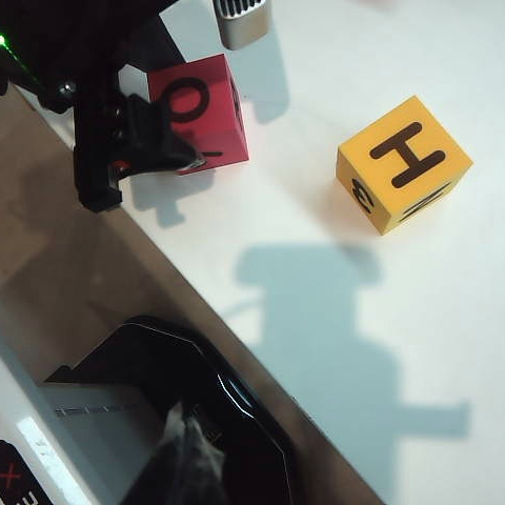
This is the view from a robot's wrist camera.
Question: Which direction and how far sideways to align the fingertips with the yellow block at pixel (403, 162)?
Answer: 0.098 metres right

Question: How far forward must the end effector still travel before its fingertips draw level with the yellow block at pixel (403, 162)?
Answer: 0.185 metres

